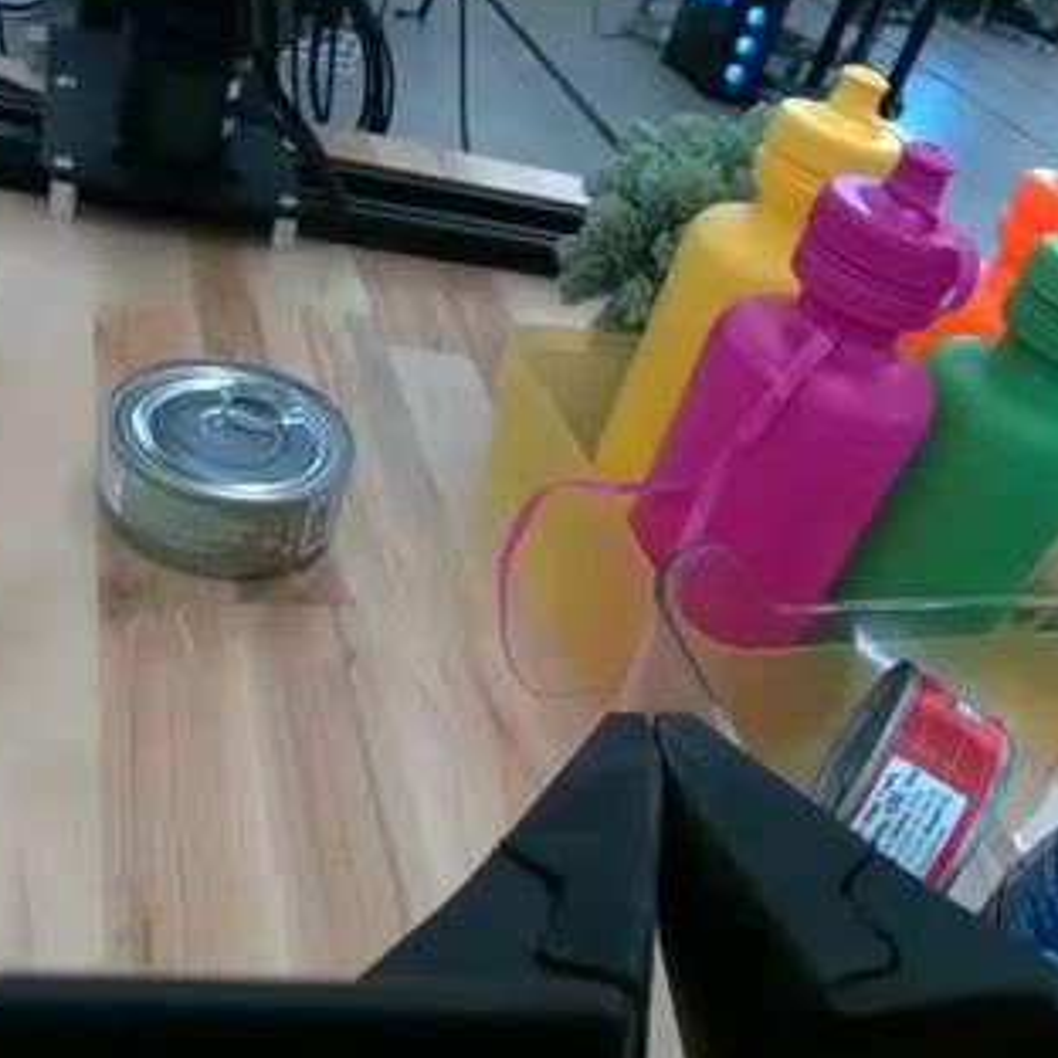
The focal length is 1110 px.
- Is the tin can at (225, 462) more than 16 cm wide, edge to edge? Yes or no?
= No
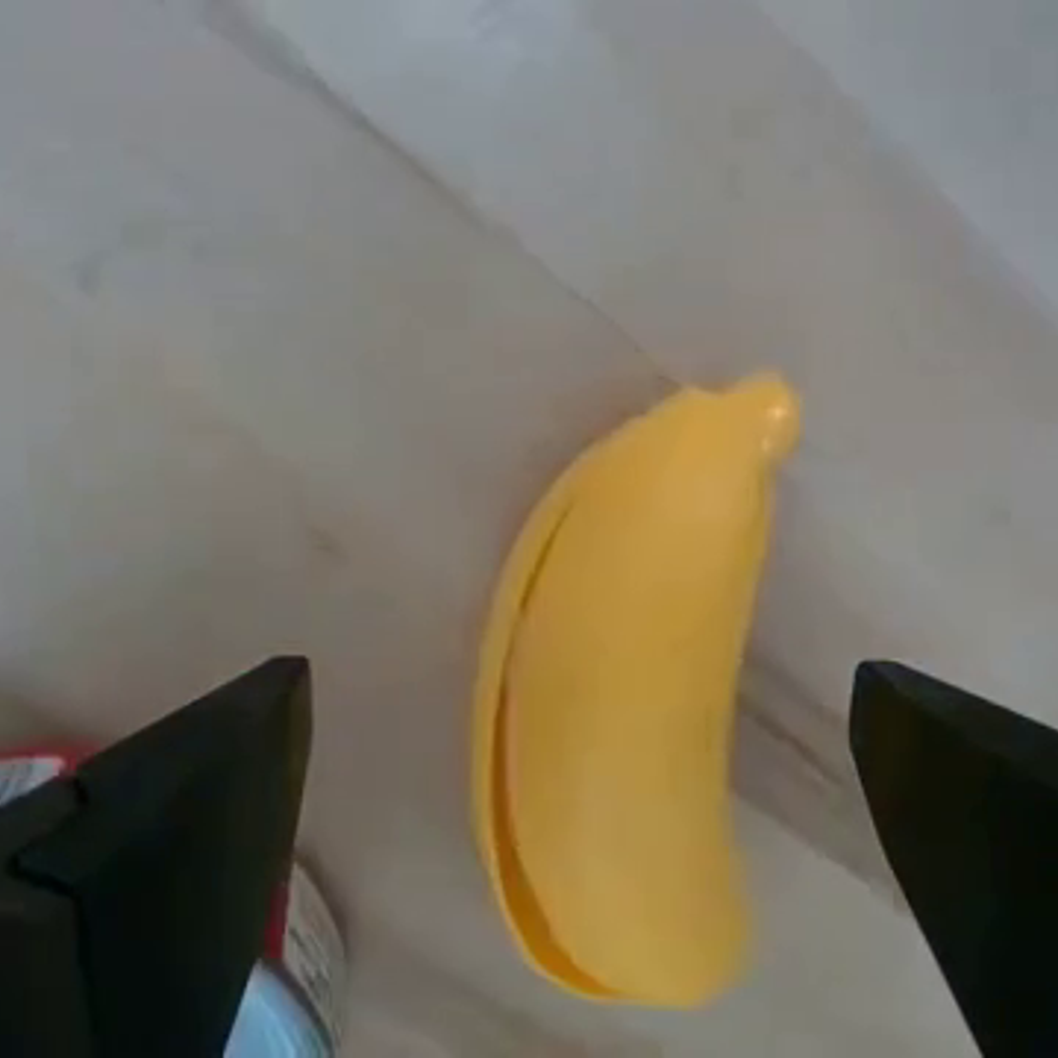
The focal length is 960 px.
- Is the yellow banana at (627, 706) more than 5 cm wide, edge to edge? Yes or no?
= No
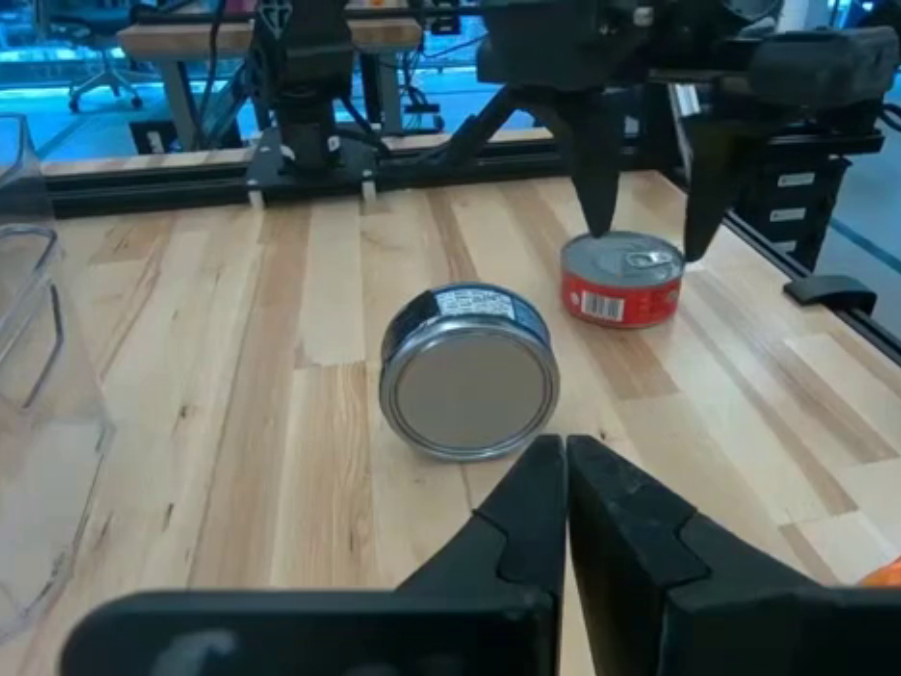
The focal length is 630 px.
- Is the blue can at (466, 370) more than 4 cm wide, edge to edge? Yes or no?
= Yes
